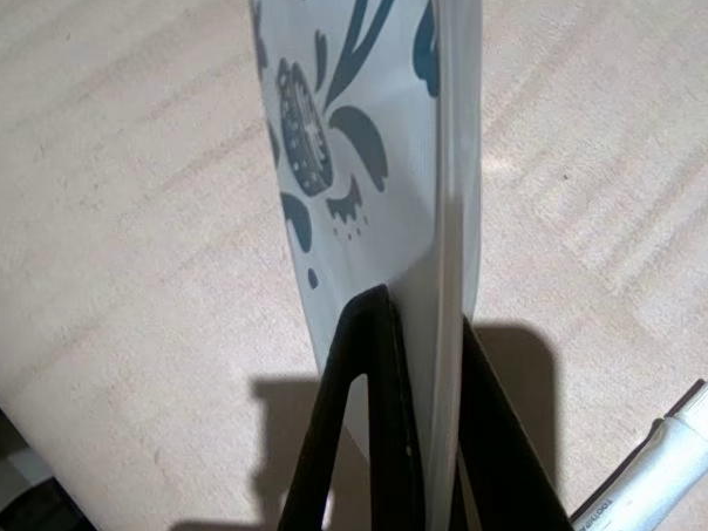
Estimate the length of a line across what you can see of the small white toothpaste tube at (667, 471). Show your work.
True span ≈ 1.3 cm
Edge pixels: (638, 446), (688, 490)
Span in pixels = √((688 − 638)² + (490 − 446)²) = 67 px
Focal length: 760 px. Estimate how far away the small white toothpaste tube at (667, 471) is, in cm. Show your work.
Distance from the camera = focal length × true span / span in pixels = 760 × 1.3 / 67 = 14.7 cm
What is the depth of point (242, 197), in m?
0.175
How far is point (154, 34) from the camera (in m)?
0.181
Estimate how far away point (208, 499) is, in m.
0.170
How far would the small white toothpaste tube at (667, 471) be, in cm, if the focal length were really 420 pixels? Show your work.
Distance from the camera = focal length × true span / span in pixels = 420 × 1.3 / 67 = 8.1 cm
